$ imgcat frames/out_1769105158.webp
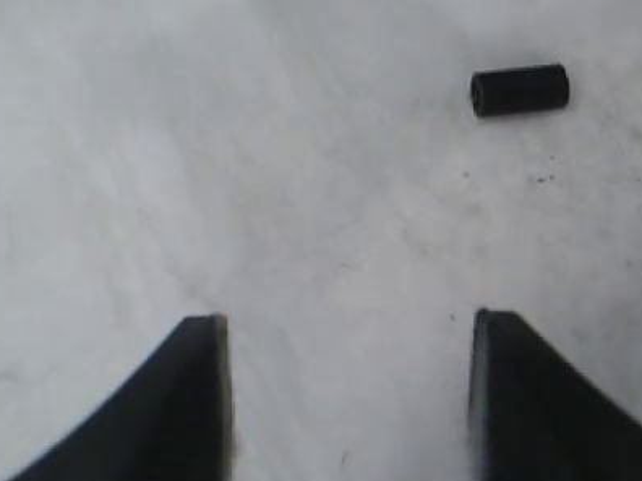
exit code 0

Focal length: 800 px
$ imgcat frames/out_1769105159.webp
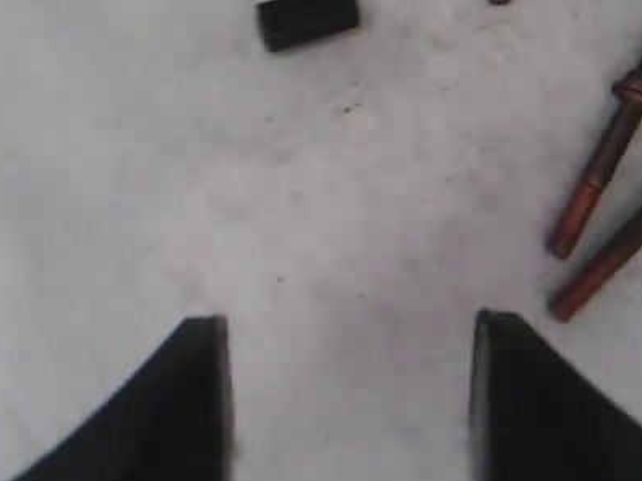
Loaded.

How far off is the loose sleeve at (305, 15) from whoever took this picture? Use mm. 264
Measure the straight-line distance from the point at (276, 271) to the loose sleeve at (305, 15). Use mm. 88
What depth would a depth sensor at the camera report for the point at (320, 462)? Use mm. 279
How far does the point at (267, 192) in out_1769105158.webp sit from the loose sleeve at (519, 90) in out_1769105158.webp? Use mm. 104
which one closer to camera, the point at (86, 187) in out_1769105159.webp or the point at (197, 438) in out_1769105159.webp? point at (197, 438) in out_1769105159.webp
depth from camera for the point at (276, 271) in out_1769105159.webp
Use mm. 277
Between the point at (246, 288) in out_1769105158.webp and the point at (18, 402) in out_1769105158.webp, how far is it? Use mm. 92
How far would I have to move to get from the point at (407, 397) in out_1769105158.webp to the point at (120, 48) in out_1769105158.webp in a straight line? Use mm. 176
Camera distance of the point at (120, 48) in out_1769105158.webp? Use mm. 318
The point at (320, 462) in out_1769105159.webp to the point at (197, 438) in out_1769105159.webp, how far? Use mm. 188
